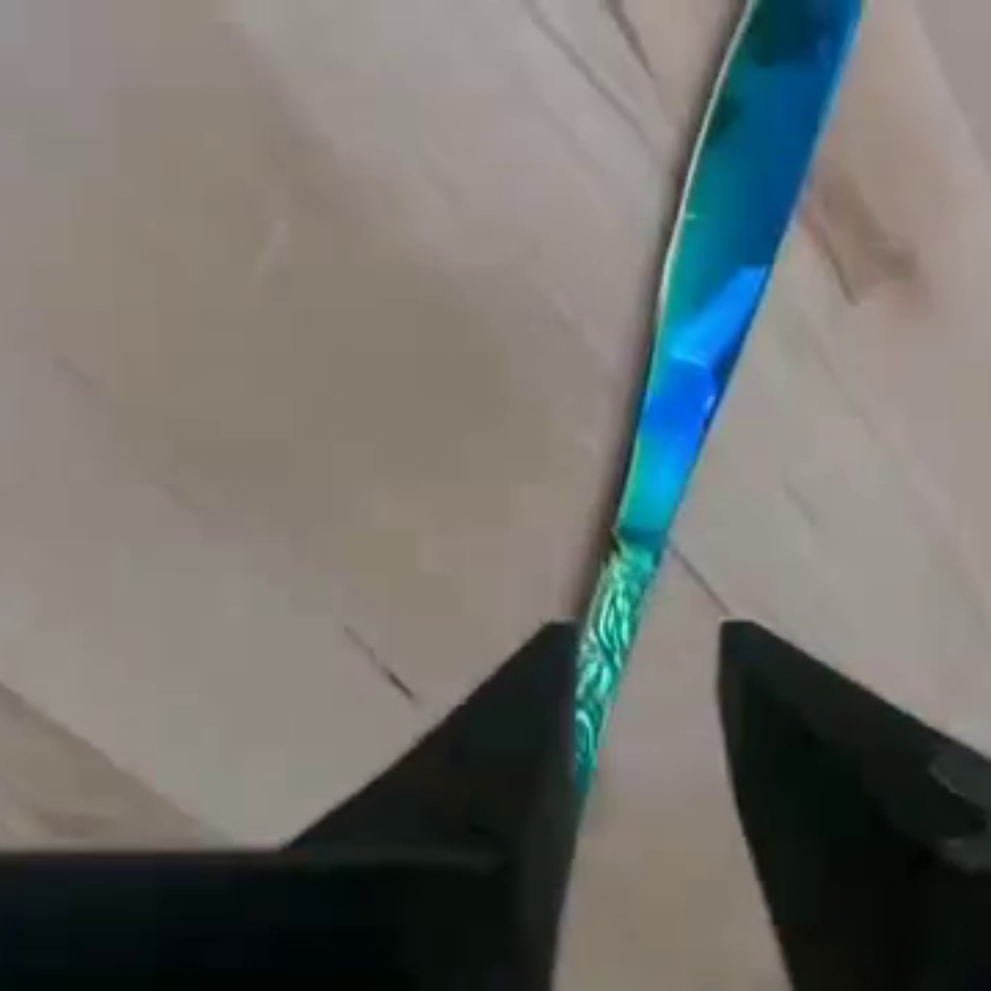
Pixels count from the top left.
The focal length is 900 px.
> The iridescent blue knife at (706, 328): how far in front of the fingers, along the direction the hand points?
About 2.1 inches.
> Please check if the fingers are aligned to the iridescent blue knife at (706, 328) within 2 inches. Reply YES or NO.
YES.
